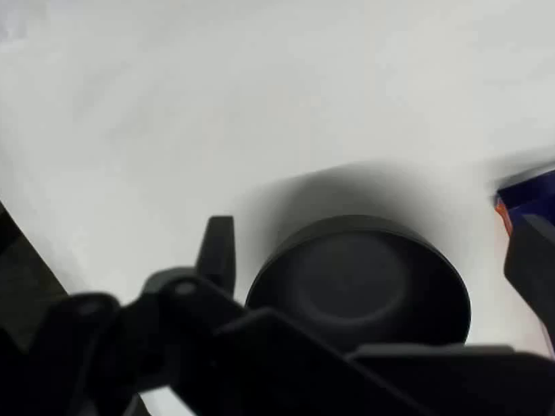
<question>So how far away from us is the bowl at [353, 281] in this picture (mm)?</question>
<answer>410 millimeters</answer>
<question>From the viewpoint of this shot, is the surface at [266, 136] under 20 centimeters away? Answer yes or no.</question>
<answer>no</answer>
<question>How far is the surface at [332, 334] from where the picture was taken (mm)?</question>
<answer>426 millimeters</answer>
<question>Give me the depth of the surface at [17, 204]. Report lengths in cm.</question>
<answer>42.4 centimeters</answer>
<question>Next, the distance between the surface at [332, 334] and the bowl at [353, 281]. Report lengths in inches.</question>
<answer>2.1 inches</answer>
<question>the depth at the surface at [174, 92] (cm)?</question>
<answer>36.6 centimeters</answer>
